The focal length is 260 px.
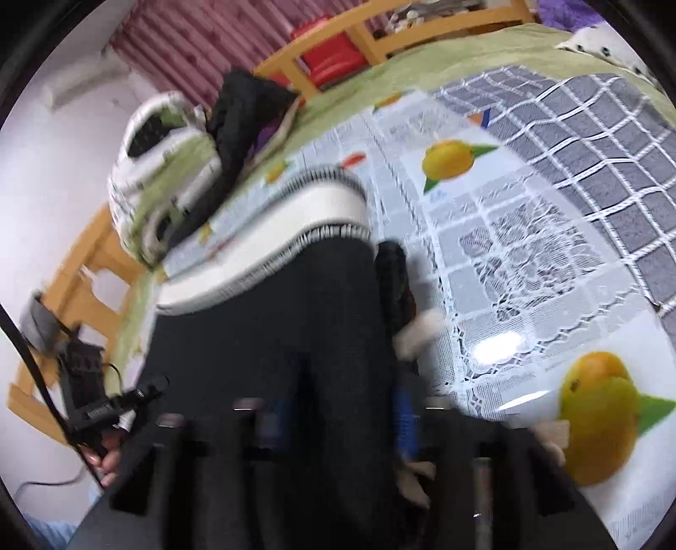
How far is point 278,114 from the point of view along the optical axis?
62.9 centimetres

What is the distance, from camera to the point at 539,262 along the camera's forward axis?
11.8cm

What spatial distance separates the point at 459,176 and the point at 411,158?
0.239 ft

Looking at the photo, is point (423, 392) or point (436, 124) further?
point (436, 124)

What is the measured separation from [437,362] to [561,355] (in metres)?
0.07

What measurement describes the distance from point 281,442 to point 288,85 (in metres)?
1.01

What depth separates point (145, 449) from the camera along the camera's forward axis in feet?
0.18

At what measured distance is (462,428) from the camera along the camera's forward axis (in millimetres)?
70

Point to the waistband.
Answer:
(270,236)

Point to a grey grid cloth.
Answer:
(592,143)

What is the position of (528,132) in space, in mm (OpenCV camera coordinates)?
(171, -143, 162)

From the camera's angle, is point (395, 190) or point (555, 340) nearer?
point (555, 340)

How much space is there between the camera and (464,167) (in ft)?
0.64

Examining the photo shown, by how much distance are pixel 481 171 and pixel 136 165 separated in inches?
32.02

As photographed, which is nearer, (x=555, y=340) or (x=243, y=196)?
(x=555, y=340)

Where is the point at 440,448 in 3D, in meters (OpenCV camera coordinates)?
(0.029, 0.048, 0.064)

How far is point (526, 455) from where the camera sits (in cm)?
5.3

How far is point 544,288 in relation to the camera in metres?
0.11

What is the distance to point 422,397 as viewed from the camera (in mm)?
90
